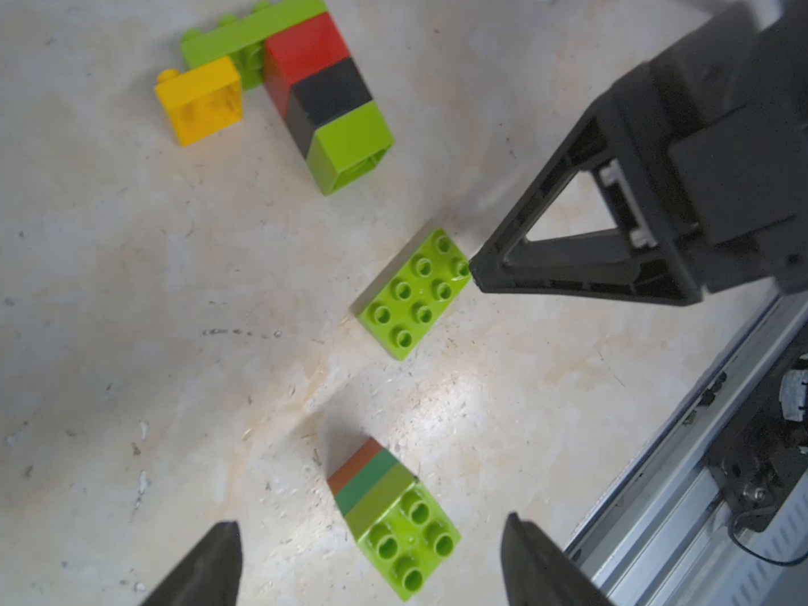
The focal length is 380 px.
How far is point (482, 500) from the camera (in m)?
0.214
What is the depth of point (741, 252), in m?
0.104
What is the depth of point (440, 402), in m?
0.207
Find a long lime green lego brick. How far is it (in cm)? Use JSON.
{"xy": [402, 314], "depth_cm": 19.2}
